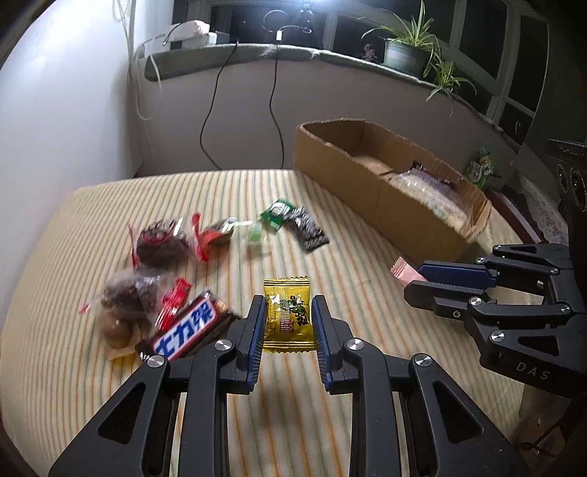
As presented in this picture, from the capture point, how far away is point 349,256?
21.3 cm

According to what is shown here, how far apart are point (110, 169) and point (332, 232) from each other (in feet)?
1.658

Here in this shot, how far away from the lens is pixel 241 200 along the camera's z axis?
25.1cm

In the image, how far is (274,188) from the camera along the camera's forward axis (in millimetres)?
272

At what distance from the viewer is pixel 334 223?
243 mm

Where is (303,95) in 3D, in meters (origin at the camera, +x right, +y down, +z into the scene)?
(0.035, -0.374, 0.485)

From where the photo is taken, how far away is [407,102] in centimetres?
50.7

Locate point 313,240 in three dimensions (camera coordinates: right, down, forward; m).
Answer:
(0.023, -0.002, 0.216)

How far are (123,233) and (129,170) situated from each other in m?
0.413

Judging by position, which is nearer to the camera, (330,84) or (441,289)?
(441,289)

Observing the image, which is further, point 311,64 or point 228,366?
point 311,64

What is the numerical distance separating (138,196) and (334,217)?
0.246 metres

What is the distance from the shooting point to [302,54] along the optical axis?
15.79 inches

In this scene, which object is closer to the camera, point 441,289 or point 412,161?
point 441,289

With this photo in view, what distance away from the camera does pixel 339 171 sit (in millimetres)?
246

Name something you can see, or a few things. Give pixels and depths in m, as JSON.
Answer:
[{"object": "yellow packet", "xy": [289, 315], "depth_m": 0.114}, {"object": "black sachet", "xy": [309, 231], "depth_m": 0.219}, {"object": "worktop", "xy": [256, 403], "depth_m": 0.115}, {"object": "green sachet", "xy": [277, 213], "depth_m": 0.234}]

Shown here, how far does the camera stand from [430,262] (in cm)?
13.8

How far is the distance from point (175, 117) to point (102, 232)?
1.381 ft
